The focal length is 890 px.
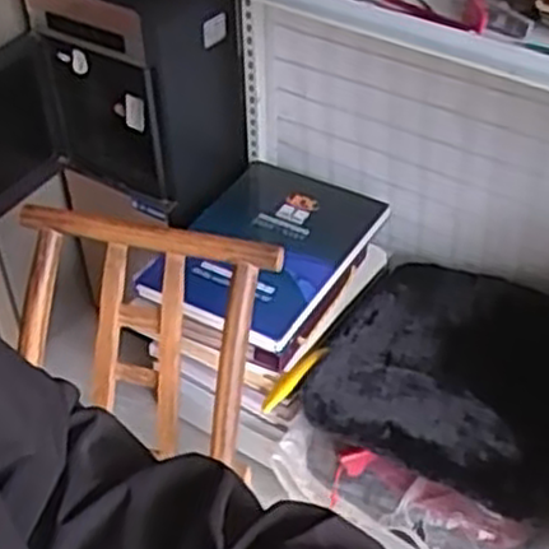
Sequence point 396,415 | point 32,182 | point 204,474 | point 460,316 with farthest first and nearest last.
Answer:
point 32,182 → point 460,316 → point 396,415 → point 204,474

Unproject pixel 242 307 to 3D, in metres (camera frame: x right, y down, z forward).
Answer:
(-0.049, 0.052, 1.371)

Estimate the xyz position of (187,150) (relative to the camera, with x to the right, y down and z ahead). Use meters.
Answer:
(-0.173, -0.244, 1.789)

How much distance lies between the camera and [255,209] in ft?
5.861

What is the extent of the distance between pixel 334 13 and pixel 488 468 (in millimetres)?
736

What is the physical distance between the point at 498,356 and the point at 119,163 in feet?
2.767

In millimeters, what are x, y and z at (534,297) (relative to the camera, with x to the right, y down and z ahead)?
(477, 44, 1659)

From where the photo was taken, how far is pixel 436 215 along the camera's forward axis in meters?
1.817

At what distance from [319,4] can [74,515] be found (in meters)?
0.993

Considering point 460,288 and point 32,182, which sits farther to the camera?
point 32,182

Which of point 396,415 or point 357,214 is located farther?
point 357,214

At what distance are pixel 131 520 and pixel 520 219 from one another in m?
1.431

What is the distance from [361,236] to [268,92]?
1.272 ft

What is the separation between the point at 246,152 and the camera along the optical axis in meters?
1.896

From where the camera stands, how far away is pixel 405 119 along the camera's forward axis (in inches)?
67.53

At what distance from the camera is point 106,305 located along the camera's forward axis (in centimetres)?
139.5

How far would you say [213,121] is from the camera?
5.910ft

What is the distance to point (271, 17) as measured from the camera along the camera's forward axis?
5.689ft

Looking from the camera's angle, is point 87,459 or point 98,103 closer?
point 87,459

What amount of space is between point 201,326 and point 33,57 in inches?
24.34

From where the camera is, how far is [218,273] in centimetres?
164.7

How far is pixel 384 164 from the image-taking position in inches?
71.88

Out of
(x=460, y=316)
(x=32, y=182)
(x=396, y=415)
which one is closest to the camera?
(x=396, y=415)
